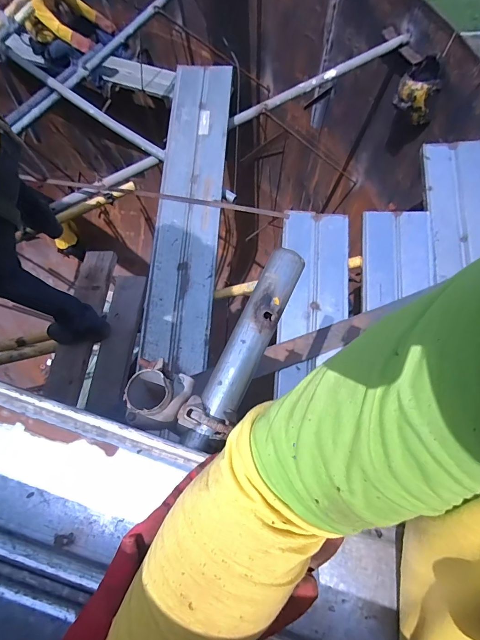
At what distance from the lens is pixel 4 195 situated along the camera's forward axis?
106.1 cm

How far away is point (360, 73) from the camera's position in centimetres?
229.5

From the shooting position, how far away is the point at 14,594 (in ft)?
0.968

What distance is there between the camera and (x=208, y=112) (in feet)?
6.061

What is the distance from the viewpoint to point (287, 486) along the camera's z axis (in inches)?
8.86

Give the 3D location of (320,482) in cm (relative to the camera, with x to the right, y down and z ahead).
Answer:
(5.0, 10.1, 21.0)

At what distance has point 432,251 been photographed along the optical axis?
5.184ft

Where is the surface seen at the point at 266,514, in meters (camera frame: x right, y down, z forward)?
(0.019, 0.137, 0.234)

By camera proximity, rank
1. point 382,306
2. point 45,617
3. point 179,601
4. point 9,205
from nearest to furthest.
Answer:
point 179,601
point 45,617
point 9,205
point 382,306

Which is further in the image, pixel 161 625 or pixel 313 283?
pixel 313 283

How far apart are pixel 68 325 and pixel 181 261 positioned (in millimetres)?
539

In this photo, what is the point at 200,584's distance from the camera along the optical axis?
0.227 m

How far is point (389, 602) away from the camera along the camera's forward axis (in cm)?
30.5

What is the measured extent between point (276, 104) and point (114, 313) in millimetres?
1409

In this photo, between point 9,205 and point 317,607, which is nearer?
point 317,607

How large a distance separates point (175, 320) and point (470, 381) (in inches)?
55.06

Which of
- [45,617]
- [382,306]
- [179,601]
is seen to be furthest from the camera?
[382,306]

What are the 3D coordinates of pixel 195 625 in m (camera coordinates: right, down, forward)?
(-0.030, 0.211, 0.223)

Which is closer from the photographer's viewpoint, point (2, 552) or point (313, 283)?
point (2, 552)

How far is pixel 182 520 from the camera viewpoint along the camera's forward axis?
249 mm

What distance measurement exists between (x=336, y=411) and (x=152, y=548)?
18.8 centimetres

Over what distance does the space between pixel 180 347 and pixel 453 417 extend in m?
1.354

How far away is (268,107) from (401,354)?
2.133m
